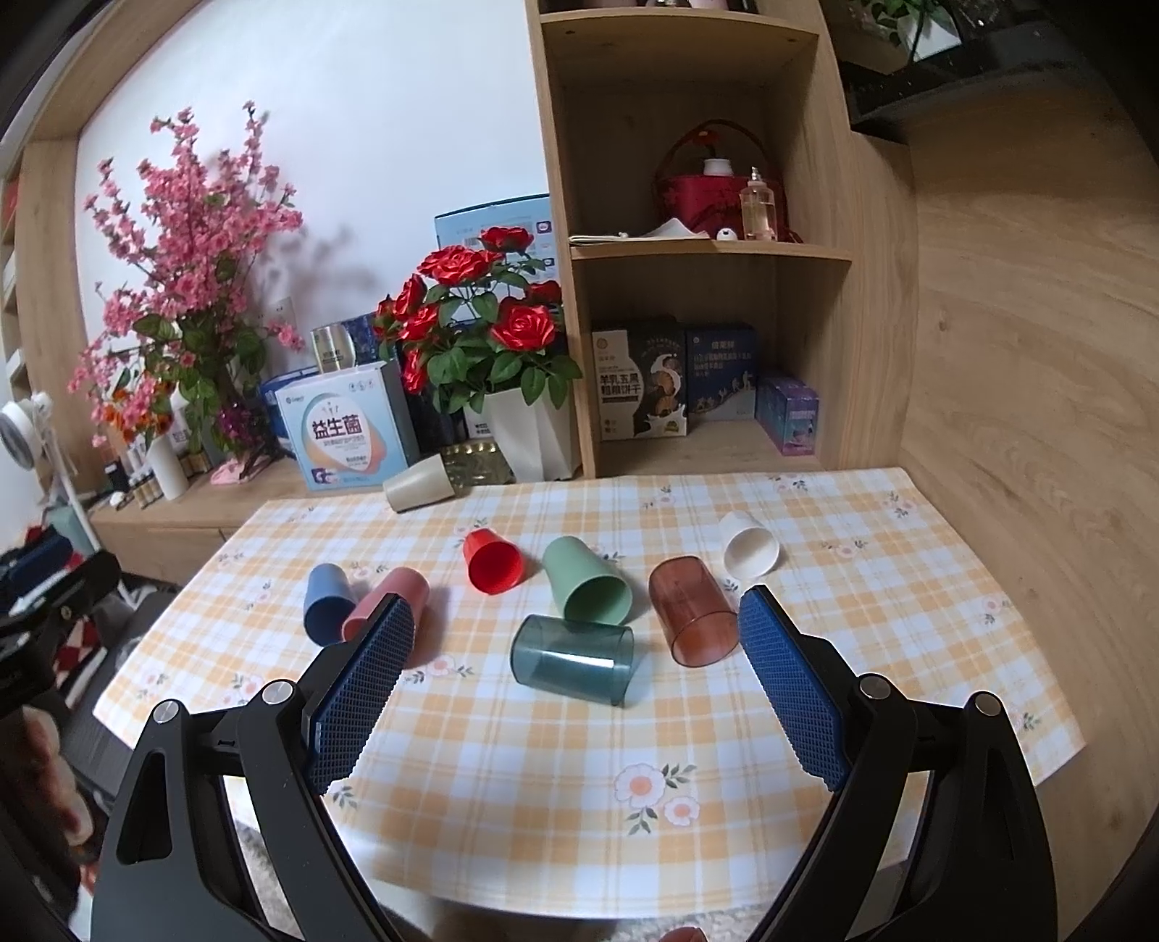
Which of the green cup at 609,600 or the beige cup at 424,482 would a ball rolled straight from the camera at constant speed hit first, if aimed at each in turn? -> the green cup
Setting something down next to the white cup at 750,551 but not between the white cup at 750,551 and the beige cup at 424,482, which side of the white cup at 750,551 should it go, left or right? -> right
If an ultrasonic sensor beside the lens pinged both, which echo would return first: the green cup at 609,600 or the beige cup at 424,482? -> the green cup
Printed on a clear overhead transparency and flipped over, which side of the red cup at 492,561 would the white cup at 750,551 show up on, left or right? -> left
